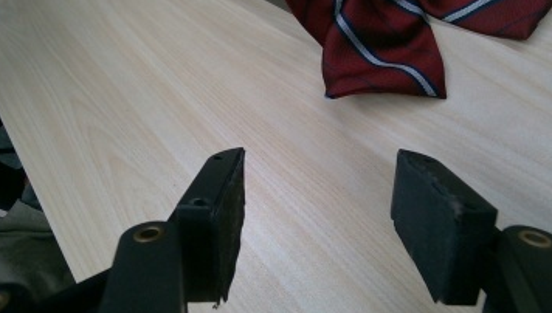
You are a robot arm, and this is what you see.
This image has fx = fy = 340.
What depth would a depth sensor at the camera report for the spot at pixel x=270, y=189? I need it in centimetres. Just the number.
19.0

From where this photo was taken, how far away is the spot at pixel x=165, y=180? I need it in centimetres. Just the number.
22.3

What distance is the spot at pixel x=298, y=253 from the camera at? I need it in centimetres. Just the number.
17.3

